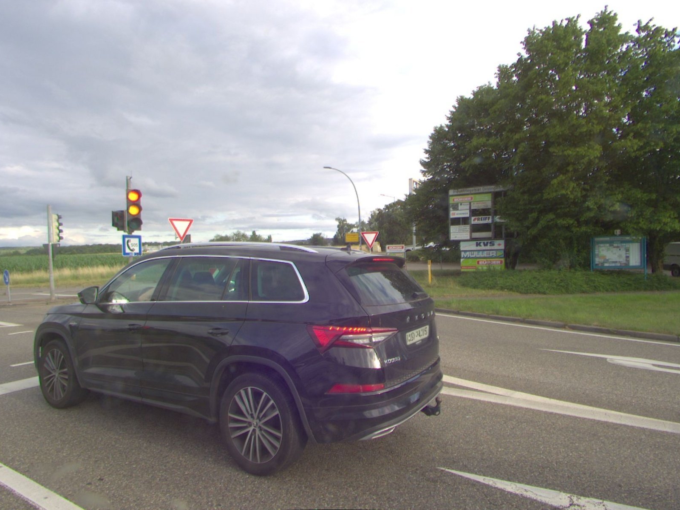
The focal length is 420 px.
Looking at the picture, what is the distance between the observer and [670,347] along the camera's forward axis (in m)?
7.67

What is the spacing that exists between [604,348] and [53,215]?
1938cm

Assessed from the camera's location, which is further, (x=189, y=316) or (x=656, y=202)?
(x=656, y=202)

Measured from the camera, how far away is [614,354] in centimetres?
706

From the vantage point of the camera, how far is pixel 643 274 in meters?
19.7

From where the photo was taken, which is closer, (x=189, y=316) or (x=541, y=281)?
(x=189, y=316)

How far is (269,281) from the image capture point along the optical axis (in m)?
3.41

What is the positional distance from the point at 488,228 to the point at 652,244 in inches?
318

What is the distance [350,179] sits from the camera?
29.9 meters

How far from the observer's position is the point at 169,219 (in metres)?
13.5

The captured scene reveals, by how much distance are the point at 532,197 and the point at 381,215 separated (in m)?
35.2

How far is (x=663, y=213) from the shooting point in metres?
17.8

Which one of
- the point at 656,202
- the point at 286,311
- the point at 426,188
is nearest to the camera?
the point at 286,311

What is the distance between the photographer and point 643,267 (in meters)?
19.1

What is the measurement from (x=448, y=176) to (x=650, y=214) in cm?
1119

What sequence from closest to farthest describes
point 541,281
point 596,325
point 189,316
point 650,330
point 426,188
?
point 189,316, point 650,330, point 596,325, point 541,281, point 426,188

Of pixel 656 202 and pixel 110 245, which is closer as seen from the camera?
pixel 110 245

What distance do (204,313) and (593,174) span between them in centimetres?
2256

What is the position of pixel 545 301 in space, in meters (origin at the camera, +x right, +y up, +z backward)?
(7.17, -1.54, -14.67)

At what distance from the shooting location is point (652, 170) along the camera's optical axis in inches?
827

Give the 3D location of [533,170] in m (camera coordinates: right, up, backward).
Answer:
(9.73, 4.08, -21.35)

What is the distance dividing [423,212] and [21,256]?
176 feet

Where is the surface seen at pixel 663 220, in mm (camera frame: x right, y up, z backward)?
(13110, 1326, -17258)
